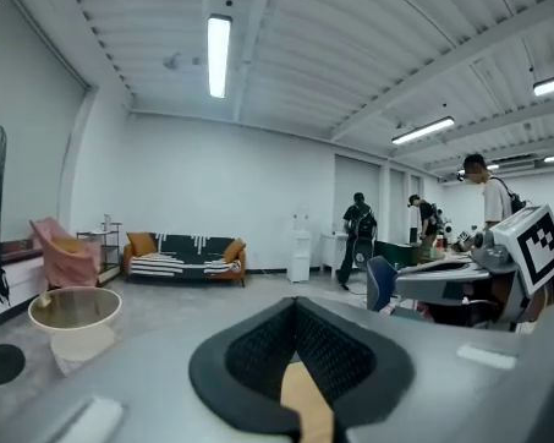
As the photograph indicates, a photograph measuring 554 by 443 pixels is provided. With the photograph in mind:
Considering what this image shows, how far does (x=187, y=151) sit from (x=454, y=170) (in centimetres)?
737.4

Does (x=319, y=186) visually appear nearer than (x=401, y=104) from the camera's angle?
No

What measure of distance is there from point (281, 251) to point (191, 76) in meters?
3.233

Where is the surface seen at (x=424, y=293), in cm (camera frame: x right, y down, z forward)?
(15.5, 8.0, 15.6)

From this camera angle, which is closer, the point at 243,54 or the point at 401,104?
the point at 243,54

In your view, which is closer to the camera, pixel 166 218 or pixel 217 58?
pixel 217 58

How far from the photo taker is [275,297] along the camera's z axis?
238.8 centimetres

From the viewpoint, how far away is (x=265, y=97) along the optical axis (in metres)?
2.542

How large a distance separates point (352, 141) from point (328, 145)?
0.597m

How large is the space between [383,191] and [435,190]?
2.559 metres

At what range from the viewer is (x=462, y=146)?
285.9cm

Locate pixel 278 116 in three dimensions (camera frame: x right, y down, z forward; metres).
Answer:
(-0.005, -1.952, 3.135)

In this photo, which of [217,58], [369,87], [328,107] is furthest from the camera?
[328,107]

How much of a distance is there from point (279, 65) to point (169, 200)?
8.594 ft

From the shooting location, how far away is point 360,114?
100.64 inches

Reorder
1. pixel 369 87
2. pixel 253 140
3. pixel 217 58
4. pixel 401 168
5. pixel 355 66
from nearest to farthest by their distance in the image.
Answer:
pixel 217 58, pixel 355 66, pixel 369 87, pixel 253 140, pixel 401 168

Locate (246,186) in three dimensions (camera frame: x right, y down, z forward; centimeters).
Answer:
(-55.6, -62.4, 327.3)

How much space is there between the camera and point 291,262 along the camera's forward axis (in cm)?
304.8

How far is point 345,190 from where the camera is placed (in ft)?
12.987

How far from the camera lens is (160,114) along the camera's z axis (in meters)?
2.758

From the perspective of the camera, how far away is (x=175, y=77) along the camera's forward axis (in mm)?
2037

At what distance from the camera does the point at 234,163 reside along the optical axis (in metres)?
3.197

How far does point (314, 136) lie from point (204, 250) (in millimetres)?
2971
